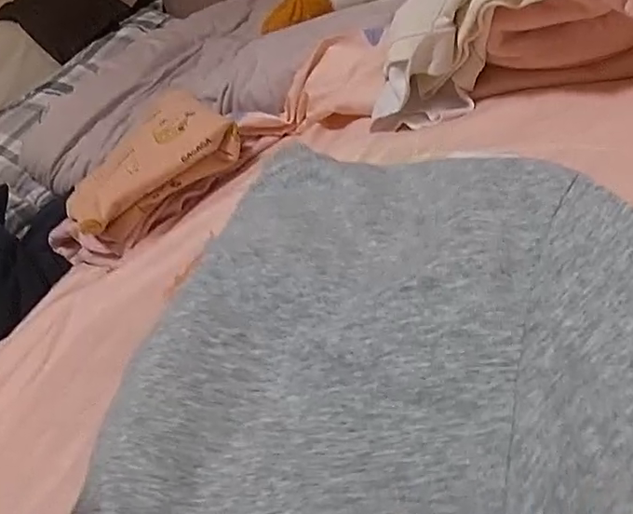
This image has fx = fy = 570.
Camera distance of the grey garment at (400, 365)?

Around 17.1 centimetres

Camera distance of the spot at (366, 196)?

Around 24.9 centimetres

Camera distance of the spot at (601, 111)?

Around 33.0 centimetres

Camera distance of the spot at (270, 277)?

Around 23.3 centimetres

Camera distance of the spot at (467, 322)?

Around 16.8 centimetres

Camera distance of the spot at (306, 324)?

Around 20.6 centimetres

